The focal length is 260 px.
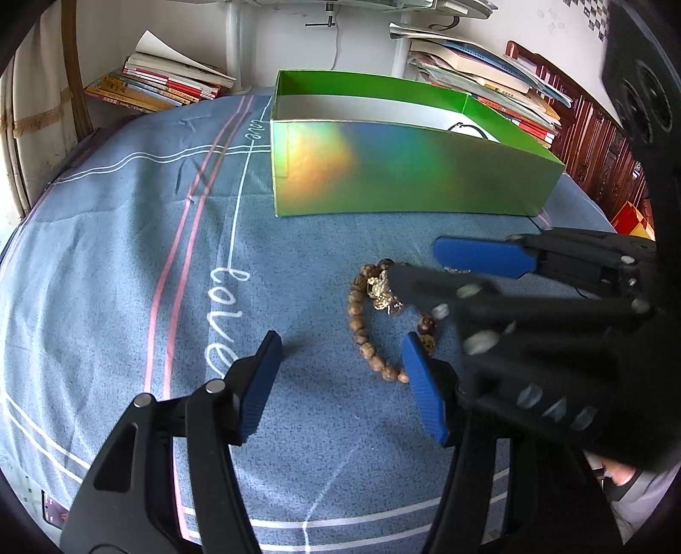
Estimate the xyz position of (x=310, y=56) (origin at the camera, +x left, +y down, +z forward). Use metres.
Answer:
(0.068, -0.478, 0.438)

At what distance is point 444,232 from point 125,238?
253 mm

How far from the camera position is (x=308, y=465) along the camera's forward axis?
9.1 centimetres

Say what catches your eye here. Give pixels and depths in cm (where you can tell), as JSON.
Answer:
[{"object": "gold charm", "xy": [380, 293], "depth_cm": 14.4}, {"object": "brown wooden-bead bracelet", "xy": [362, 328]}, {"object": "green box", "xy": [404, 179], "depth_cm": 17.2}]

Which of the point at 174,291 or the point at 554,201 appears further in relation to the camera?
the point at 554,201

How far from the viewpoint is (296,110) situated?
28.3 cm

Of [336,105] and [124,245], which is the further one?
[336,105]

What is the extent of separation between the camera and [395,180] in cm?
17.1

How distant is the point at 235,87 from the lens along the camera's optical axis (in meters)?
0.41

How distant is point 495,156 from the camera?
161 mm

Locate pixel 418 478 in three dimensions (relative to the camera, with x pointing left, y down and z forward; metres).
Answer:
(-0.036, 0.096, 0.089)

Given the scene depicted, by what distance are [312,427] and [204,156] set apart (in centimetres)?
26.8

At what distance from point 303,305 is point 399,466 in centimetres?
9.8

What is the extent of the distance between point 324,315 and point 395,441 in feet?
0.25

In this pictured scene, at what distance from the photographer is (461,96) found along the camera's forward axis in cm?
29.6

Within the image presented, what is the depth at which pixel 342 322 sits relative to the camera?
138 millimetres

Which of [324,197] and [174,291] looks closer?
[174,291]

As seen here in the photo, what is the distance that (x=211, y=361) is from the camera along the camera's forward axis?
0.12 metres
